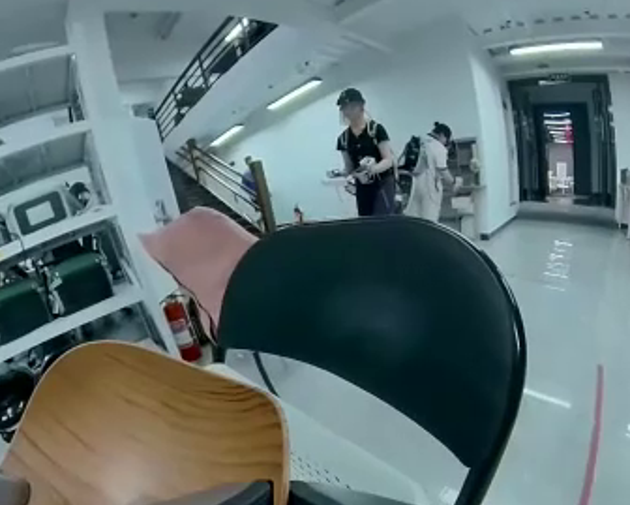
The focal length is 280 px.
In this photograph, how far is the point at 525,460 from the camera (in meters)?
0.641

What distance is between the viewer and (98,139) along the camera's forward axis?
4.244 ft

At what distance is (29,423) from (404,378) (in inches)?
12.49

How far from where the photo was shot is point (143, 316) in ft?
5.504

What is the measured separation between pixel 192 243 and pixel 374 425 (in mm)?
929

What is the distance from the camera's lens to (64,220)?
3.438ft

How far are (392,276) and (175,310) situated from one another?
64.14 inches

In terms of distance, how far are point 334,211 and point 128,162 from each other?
380.4 centimetres

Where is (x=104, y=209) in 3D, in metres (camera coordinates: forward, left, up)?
(1.112, 0.925, 0.248)

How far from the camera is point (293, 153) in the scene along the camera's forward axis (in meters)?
5.279

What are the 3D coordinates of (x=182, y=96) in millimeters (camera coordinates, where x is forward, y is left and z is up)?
(5510, 2579, 3360)

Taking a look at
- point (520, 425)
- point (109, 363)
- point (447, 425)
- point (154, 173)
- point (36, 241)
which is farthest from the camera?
point (154, 173)

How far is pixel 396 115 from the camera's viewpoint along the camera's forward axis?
3932 millimetres

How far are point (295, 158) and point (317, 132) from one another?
0.659 meters

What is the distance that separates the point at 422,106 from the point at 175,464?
435.6 centimetres

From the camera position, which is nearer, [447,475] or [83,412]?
[83,412]

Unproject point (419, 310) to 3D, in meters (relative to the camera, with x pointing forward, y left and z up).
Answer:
(0.248, -0.095, -0.049)

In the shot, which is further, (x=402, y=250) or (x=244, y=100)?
(x=244, y=100)

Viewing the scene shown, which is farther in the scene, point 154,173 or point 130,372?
point 154,173

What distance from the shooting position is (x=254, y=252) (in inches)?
17.01

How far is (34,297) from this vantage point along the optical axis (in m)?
0.933

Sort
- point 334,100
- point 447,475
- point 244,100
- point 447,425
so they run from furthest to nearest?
point 244,100 > point 334,100 > point 447,475 > point 447,425

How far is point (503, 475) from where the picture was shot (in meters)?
0.612
